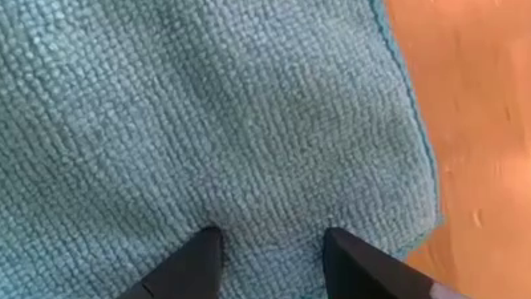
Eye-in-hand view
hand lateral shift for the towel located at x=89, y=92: left 4.0 centimeters
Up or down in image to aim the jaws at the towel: up
